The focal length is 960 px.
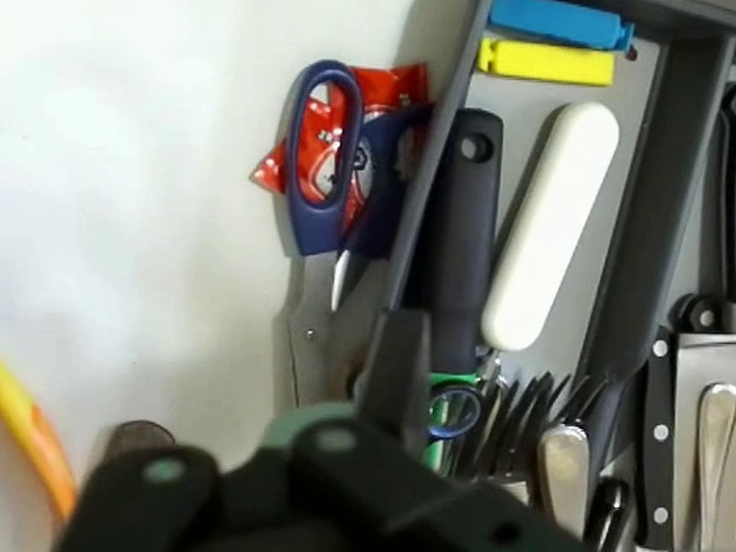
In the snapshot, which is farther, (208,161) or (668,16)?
(208,161)

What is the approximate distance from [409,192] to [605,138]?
0.285ft

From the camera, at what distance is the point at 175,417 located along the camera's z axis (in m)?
0.430

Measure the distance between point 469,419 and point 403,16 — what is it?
0.569 feet

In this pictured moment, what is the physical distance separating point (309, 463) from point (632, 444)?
362 millimetres

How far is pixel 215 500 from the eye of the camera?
11.0cm

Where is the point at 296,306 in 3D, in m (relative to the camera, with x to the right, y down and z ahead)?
(-0.029, 0.013, 0.411)

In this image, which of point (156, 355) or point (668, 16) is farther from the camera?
point (156, 355)

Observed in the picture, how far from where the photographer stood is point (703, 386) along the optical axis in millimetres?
429

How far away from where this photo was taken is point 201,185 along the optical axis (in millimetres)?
409

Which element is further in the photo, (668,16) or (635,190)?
(635,190)

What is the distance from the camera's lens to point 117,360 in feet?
1.385

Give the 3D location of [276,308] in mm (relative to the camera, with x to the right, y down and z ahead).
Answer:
(-38, 14, 423)

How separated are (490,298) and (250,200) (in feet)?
0.358

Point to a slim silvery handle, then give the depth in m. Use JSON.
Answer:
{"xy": [715, 429], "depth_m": 0.430}

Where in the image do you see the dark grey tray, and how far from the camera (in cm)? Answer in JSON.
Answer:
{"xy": [690, 64], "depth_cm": 39.2}

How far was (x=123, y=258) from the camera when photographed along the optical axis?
0.413m

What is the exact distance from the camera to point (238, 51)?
0.399 meters

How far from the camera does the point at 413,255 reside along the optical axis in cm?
39.5
